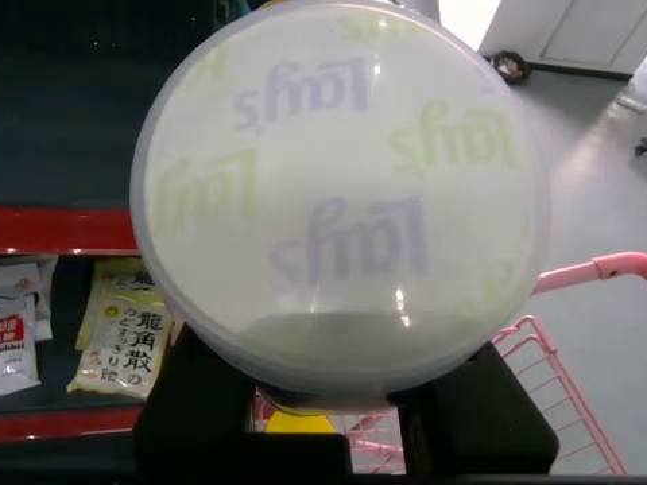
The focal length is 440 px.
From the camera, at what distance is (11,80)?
1.542 feet

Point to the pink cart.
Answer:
(632, 270)

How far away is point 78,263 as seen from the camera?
78.1 cm

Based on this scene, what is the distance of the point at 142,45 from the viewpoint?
1.809 ft

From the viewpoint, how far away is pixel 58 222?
13.74 inches

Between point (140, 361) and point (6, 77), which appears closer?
point (6, 77)

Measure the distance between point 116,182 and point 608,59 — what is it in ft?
15.17

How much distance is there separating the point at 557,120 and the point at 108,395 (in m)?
3.10

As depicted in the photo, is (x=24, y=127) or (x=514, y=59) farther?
(x=514, y=59)

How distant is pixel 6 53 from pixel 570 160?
2.76 metres

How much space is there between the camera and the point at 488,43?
3516 mm

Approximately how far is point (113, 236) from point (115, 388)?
1.248 feet

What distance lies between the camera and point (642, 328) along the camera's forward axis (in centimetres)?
181.8

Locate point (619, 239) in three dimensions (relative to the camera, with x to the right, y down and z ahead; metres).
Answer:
(1.349, -0.014, 2.206)

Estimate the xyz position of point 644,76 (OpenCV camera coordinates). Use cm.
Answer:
(261.6, -137.1, 396.7)

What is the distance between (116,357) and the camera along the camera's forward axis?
2.170ft

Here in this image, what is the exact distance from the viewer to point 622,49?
3.94 meters

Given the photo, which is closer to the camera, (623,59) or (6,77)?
(6,77)
